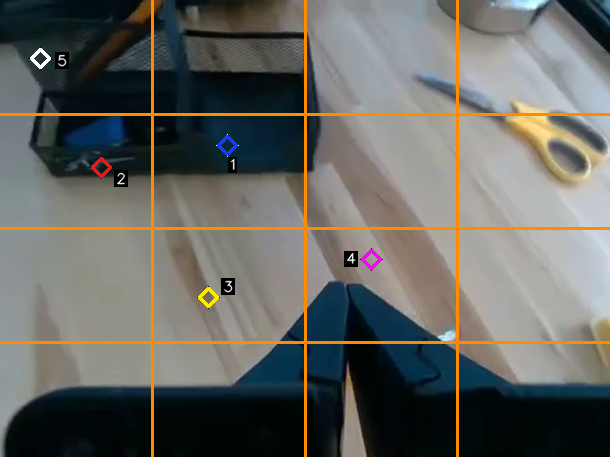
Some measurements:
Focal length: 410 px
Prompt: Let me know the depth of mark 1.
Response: 0.344 meters.

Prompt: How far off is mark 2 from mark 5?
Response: 0.081 meters.

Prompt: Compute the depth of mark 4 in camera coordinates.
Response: 0.317 meters.

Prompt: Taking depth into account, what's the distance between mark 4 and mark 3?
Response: 0.124 meters.

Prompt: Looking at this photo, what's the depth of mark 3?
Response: 0.292 meters.

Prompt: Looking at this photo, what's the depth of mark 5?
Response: 0.280 meters.

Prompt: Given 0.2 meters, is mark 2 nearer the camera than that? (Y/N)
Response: N.

